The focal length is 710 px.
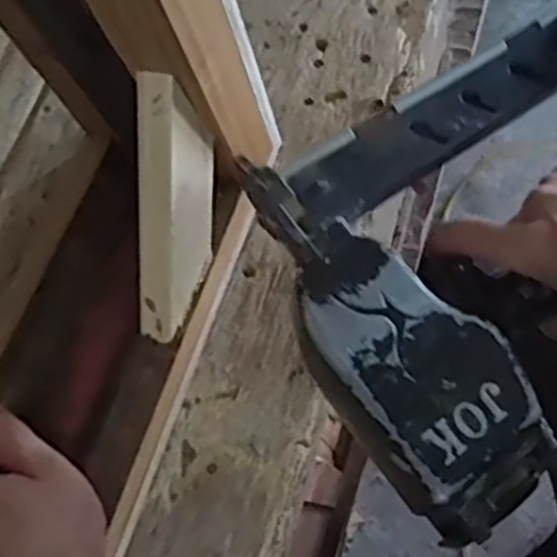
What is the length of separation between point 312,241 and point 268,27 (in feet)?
0.81

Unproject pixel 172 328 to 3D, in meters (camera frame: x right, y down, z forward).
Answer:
(-0.056, 0.028, 0.429)

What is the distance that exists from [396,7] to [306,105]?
4.22 inches

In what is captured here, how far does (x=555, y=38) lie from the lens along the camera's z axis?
0.40 metres

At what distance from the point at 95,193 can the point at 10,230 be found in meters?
0.08

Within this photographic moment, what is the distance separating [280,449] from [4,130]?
0.973 feet

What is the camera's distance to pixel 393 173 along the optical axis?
382 millimetres

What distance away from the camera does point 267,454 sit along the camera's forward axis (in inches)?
17.06

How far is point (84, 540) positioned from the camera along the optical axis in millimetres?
370

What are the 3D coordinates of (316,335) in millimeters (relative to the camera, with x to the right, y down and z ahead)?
(19, 25, 329)

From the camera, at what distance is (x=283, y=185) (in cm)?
37.5

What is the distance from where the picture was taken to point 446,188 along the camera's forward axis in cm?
131.4

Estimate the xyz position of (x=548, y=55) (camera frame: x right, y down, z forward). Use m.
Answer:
(0.160, -0.134, 0.399)

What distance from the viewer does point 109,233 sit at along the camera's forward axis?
47.0 cm

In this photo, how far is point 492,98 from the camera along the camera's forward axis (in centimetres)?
40.2

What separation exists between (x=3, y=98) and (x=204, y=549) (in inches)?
13.40

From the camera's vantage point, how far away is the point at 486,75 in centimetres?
40.4
